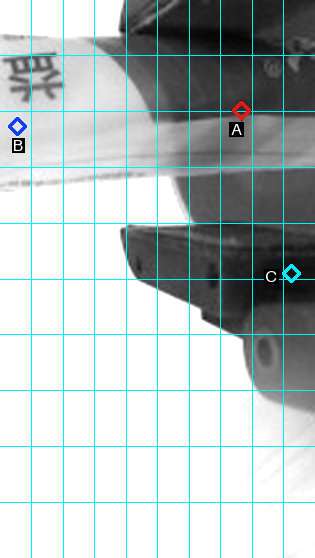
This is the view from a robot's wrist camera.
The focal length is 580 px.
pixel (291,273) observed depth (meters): 0.076
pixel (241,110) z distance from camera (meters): 0.086
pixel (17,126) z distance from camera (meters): 0.075
